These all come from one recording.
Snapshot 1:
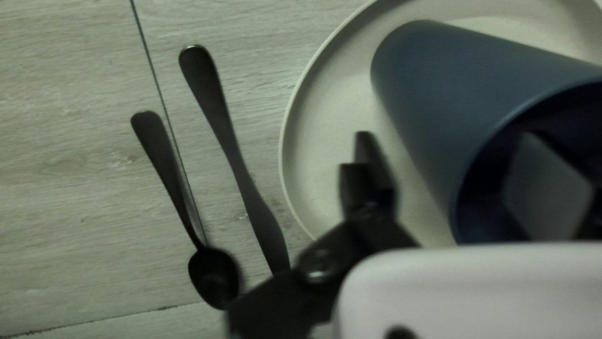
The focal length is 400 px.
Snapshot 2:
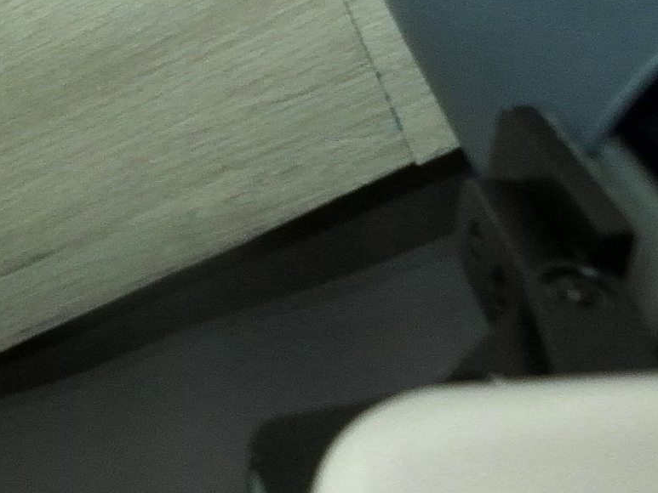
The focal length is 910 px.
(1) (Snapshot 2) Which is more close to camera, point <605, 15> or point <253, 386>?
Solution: point <605, 15>
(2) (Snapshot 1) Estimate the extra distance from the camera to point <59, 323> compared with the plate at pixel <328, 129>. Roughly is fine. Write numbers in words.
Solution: seven centimetres
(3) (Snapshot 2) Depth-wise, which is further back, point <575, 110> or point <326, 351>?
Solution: point <326, 351>
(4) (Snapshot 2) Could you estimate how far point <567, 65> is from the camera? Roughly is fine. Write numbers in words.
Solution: sixteen centimetres
